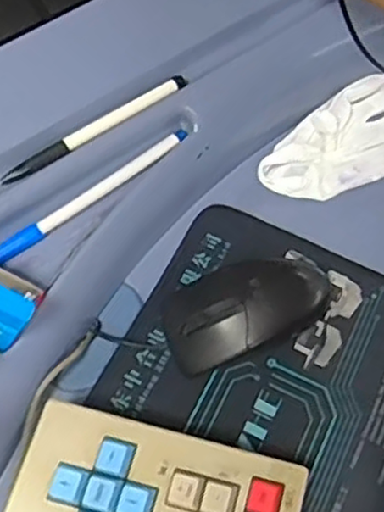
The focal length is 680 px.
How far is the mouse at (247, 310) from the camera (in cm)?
44.4
